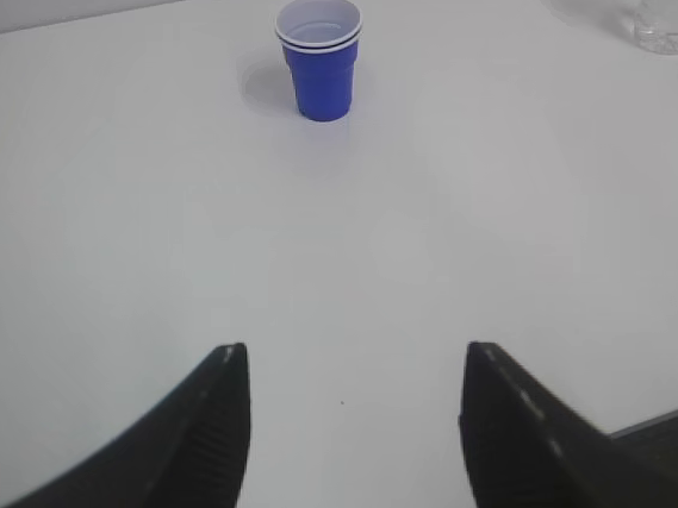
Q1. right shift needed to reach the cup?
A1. no

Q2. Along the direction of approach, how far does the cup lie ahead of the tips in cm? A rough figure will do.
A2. 39 cm

